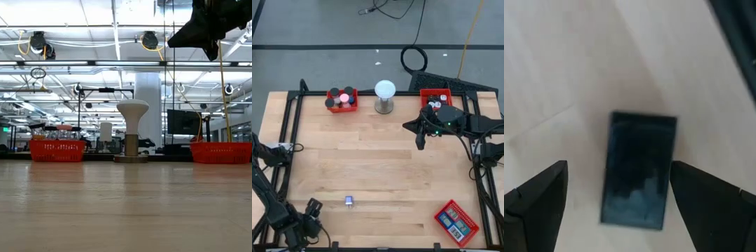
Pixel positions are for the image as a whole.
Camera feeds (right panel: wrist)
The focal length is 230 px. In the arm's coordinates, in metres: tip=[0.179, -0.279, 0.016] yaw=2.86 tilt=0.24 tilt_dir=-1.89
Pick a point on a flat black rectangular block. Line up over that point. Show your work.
Flat black rectangular block: pixel (638, 168)
Going straight down, the gripper lands at: (617, 163)
Gap right in the image: about 0.011 m
Gap up in the image: about -0.002 m
Image right, in the arm's axes = (cos(yaw), sin(yaw)) = (cos(2.86), sin(2.86)) = (-0.961, 0.278)
Image up, in the arm's axes = (-sin(yaw), cos(yaw)) = (-0.278, -0.961)
Move = gap right * image right + gap up * image up = 0.011 * (-0.961, 0.278) + (-0.002) * (-0.278, -0.961) = (-0.010, 0.005) m
Goal = tip + move = (0.179, -0.279) + (-0.010, 0.005) = (0.169, -0.274) m
Distance to move = sqrt((-0.010)^2 + 0.005^2) = 0.011 m
Already lined up (within 0.02 m)? 0.011 < 0.02, so yes
